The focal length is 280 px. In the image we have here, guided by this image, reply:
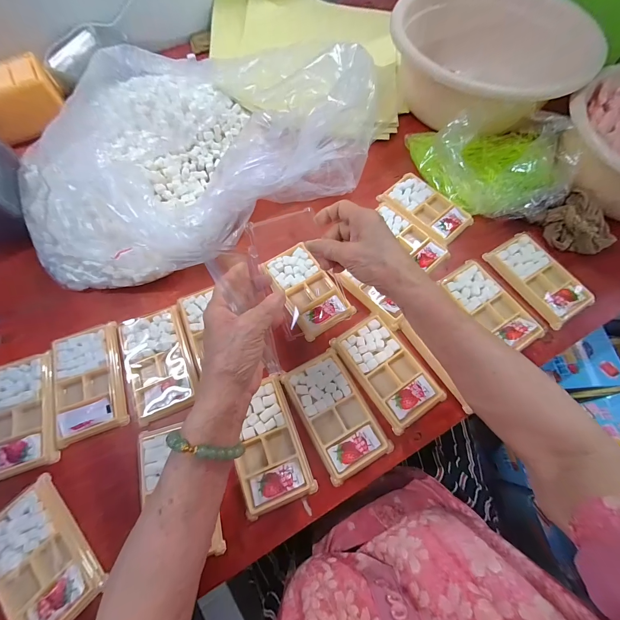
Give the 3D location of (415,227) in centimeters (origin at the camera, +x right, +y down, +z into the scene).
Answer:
(16.4, -12.8, 44.0)

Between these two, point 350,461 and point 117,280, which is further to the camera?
point 117,280

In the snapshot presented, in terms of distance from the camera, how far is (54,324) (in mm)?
394

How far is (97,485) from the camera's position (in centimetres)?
32.5

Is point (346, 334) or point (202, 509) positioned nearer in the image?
point (202, 509)

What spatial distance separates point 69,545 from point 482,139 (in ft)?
2.586

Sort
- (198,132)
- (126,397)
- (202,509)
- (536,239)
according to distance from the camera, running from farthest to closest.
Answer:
(198,132), (536,239), (126,397), (202,509)

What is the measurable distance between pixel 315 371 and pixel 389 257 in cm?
17.4

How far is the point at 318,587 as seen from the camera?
27.9 centimetres

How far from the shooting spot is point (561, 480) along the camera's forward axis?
23.7 cm

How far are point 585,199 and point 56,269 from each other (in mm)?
766

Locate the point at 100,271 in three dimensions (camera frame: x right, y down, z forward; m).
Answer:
(-0.282, -0.052, 0.380)

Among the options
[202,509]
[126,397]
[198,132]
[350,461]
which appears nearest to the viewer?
[202,509]

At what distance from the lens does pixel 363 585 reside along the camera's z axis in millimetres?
261

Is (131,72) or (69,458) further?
(131,72)

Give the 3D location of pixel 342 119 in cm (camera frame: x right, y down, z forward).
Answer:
(4.7, -27.9, 41.3)

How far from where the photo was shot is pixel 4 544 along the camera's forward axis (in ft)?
0.954

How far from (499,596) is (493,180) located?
1.630 ft

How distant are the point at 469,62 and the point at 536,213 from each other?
1.240ft

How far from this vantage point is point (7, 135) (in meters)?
0.470

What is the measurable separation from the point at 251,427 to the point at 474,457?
41.5 cm

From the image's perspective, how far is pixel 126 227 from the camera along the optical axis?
35.9 centimetres

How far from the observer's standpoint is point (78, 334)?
0.375m
